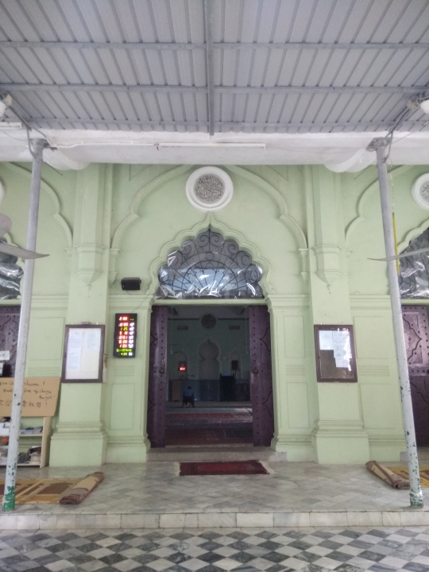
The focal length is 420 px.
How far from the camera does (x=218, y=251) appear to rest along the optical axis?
658 centimetres

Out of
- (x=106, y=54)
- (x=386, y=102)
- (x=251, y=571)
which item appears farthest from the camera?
(x=386, y=102)

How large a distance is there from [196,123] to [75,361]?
11.5 feet

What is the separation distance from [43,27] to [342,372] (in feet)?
16.9

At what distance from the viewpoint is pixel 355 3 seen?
308cm

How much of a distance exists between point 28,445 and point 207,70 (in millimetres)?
5205

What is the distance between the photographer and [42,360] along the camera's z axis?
5.94 metres

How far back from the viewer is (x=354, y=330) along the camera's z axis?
6.11m

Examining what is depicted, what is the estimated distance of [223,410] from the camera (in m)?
13.2

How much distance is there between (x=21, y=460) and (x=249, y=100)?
5.22 m

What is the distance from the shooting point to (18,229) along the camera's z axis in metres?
6.30

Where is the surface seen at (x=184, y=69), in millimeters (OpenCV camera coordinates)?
(-271, -1972, 3787)

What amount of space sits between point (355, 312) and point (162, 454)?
3.44 m

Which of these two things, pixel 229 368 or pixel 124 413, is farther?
pixel 229 368

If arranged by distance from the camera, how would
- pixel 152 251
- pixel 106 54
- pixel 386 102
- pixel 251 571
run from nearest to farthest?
pixel 251 571 < pixel 106 54 < pixel 386 102 < pixel 152 251

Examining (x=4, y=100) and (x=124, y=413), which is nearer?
(x=4, y=100)

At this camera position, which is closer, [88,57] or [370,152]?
[88,57]

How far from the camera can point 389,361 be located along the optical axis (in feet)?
19.7

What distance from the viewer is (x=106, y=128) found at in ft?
15.6

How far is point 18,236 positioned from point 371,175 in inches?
218

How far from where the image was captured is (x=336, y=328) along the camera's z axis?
5.89 metres

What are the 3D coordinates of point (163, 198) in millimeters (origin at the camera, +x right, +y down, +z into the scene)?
(-804, -1377, 6520)

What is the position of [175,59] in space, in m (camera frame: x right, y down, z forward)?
(-0.34, -2.00, 3.66)
